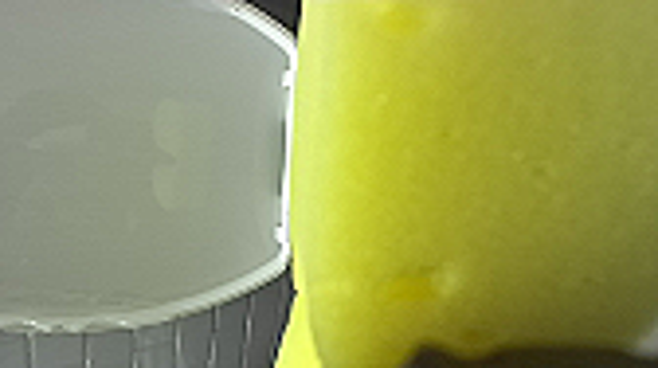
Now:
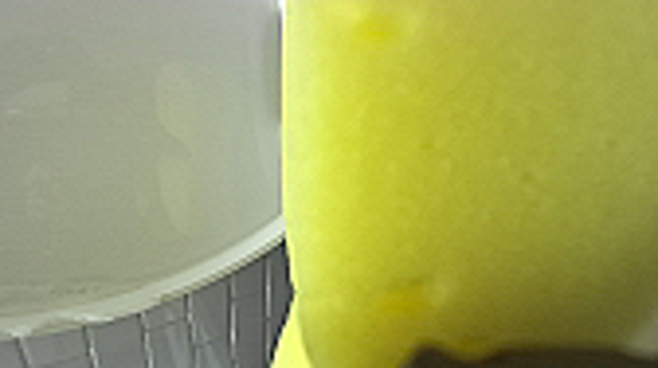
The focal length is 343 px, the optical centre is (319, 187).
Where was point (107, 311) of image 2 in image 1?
[134, 320]
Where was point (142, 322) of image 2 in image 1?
[133, 343]
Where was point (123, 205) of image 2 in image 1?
[157, 243]
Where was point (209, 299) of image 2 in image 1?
[194, 328]
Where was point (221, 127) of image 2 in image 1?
[234, 193]
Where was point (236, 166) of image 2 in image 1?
[242, 221]
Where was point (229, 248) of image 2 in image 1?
[228, 282]
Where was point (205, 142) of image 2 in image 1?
[222, 203]
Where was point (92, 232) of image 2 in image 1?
[132, 260]
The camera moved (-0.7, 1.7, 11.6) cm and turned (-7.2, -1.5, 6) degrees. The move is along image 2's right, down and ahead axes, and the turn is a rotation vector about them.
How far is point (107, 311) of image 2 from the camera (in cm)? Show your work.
Same point in image 1: (134, 320)
Lens distortion: small
With the camera's turn undone = (134, 320) rotated by (7.2, 1.5, -6) degrees = (165, 288)
Disparity in x = 165 − 107 = 58 px
Pixels from centre = 165 − 319 = -154 px
Depth = (focal length × move right − pixels from centre × move ahead) / disparity = (343 × (-0.7) − (-154) × 11.6) / 58 = (-240.1 − (-1786.4)) / 58 = 1546.3 / 58 = 26.7 cm
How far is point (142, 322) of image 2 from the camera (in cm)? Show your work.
Same point in image 1: (133, 343)
Lens distortion: small
With the camera's turn undone = (133, 343) rotated by (7.2, 1.5, -6) degrees = (167, 309)
Disparity in x = 167 − 142 = 25 px
Pixels from centre = 167 − 319 = -152 px
Depth = (focal length × move right − pixels from centre × move ahead) / disparity = (343 × (-0.7) − (-152) × 11.6) / 25 = (-240.1 − (-1763.2)) / 25 = 1523.1 / 25 = 60.9 cm
